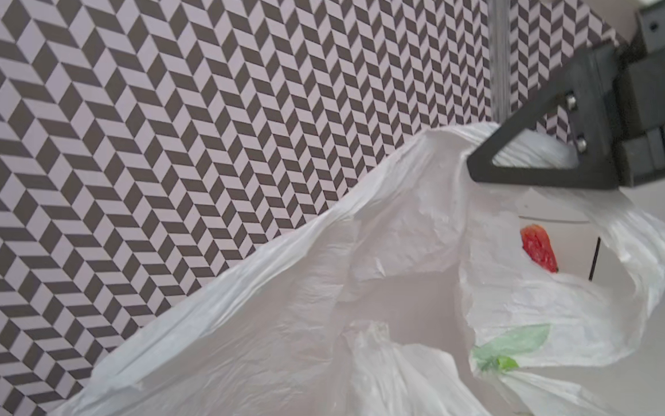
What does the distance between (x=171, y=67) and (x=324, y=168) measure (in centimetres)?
27.2

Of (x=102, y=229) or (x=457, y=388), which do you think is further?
(x=102, y=229)

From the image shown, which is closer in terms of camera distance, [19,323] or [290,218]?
[19,323]

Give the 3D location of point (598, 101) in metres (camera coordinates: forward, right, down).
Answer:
(0.173, 0.126, -0.047)

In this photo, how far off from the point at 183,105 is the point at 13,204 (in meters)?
0.22

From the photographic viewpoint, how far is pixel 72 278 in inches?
21.56

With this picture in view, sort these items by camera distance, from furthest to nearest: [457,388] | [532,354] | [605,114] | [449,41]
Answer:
[449,41] → [532,354] → [605,114] → [457,388]

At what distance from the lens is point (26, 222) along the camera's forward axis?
1.674 ft

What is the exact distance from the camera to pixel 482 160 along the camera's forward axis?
0.694 feet

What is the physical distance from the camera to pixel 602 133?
0.565 feet

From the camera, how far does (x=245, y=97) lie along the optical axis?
0.61 meters

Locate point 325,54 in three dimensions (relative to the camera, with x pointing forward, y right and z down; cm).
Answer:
(65.6, -0.2, -22.8)

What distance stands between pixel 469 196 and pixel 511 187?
0.03 m

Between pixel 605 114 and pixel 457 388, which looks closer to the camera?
pixel 457 388

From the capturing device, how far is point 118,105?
1.728 feet

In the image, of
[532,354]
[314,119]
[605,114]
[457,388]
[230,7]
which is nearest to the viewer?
[457,388]

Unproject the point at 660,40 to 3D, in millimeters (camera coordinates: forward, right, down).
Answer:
(158, 143, -69)

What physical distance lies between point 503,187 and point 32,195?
53.3 centimetres

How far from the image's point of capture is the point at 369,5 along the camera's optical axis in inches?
26.60

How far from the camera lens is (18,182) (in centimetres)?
49.8

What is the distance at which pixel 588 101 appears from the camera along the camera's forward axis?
0.571 ft

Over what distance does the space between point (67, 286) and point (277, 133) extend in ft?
1.15

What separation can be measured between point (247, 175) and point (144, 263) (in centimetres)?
19.1
